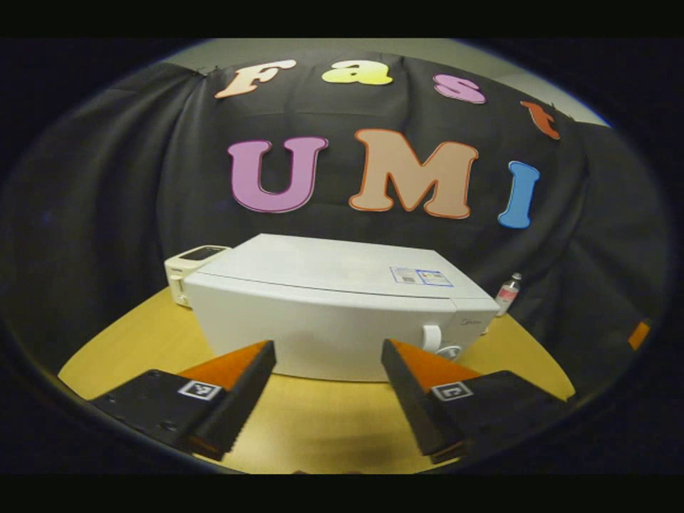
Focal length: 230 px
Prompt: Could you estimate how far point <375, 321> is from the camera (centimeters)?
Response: 23.6 centimeters

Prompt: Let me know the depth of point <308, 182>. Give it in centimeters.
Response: 57.9 centimeters

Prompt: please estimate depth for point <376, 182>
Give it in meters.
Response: 0.565 meters

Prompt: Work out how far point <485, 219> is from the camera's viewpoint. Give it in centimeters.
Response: 59.4 centimeters

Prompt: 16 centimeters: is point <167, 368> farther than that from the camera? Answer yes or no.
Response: yes

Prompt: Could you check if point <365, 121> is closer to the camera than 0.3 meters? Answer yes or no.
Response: no

